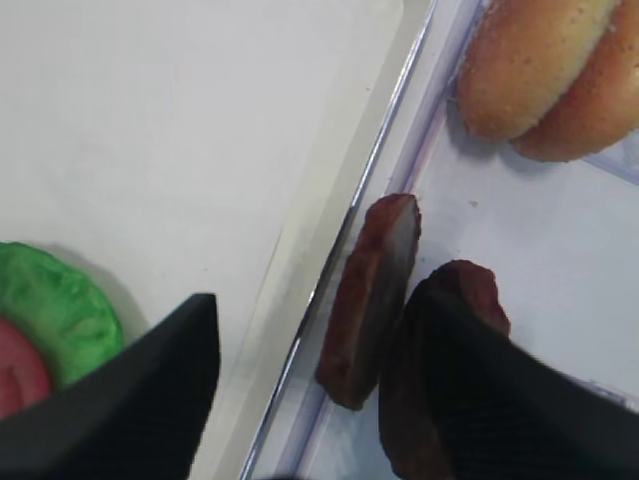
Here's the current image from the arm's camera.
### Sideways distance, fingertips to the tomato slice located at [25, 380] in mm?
left: 121 millimetres

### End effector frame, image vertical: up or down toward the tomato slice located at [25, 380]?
down

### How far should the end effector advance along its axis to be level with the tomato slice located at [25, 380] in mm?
about 61 millimetres

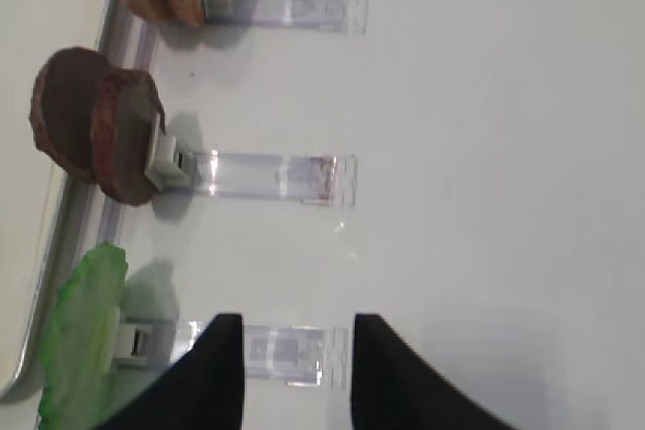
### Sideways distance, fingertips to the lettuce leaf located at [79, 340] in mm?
left: 113 millimetres

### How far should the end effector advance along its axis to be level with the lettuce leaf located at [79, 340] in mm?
about 137 millimetres

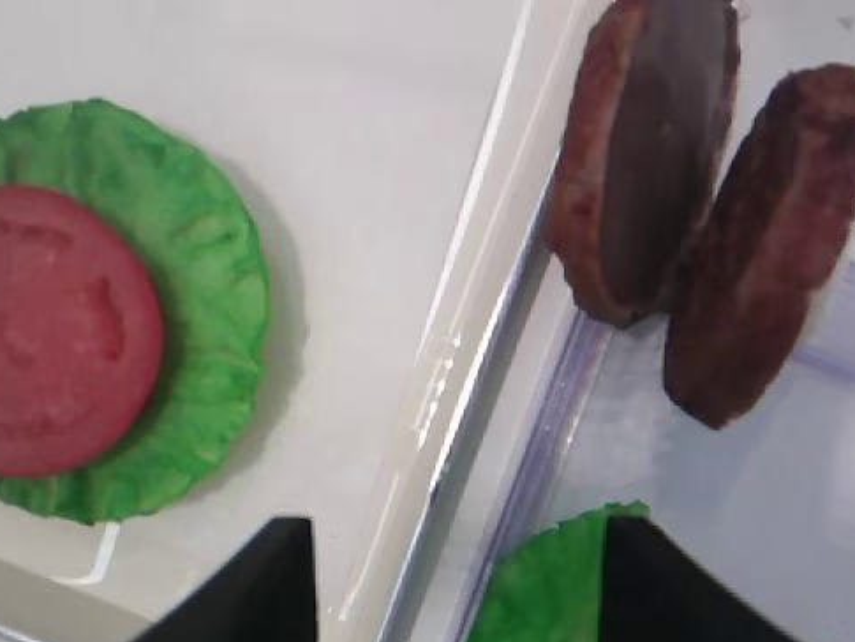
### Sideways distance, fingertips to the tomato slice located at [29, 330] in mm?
left: 119 millimetres

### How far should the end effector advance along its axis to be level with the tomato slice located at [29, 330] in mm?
about 129 millimetres

